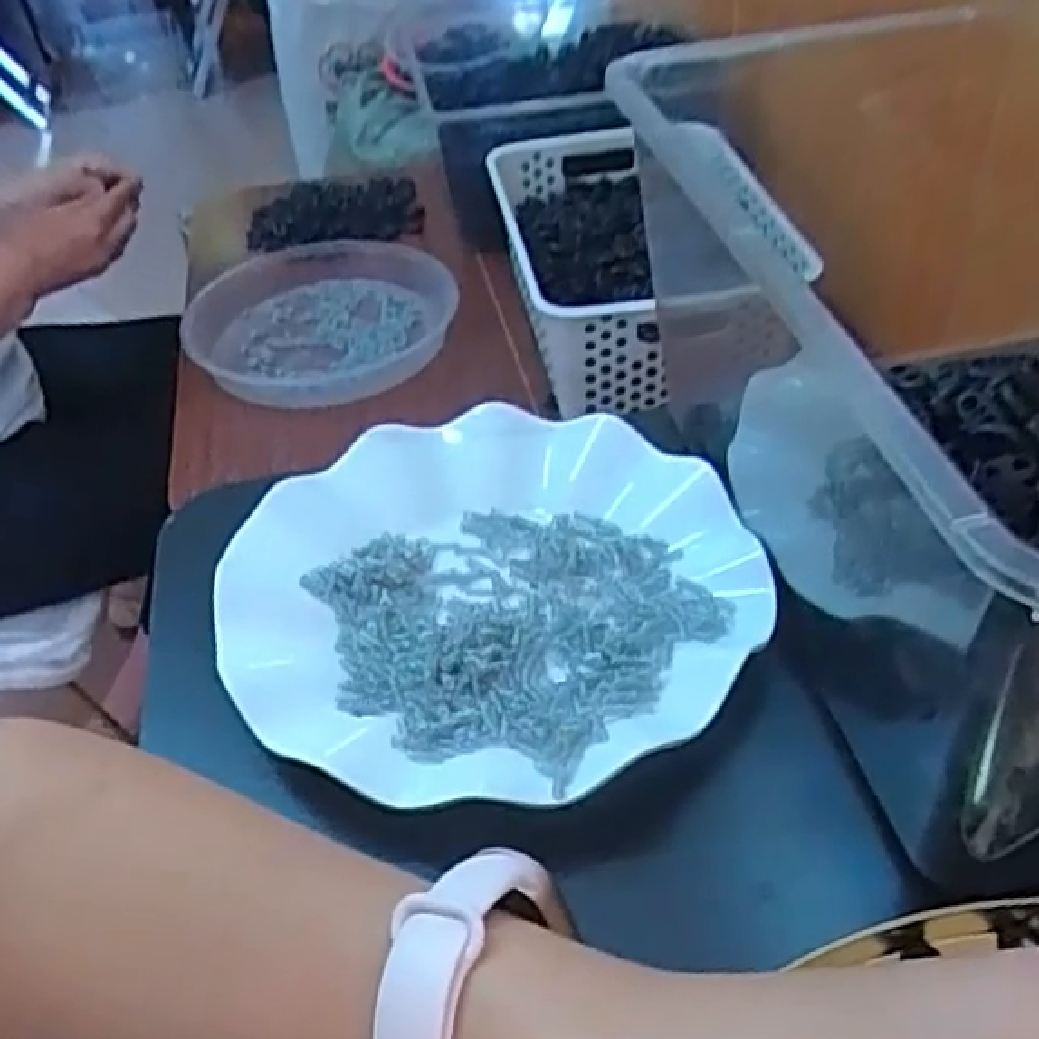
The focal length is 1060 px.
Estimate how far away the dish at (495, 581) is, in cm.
37.4
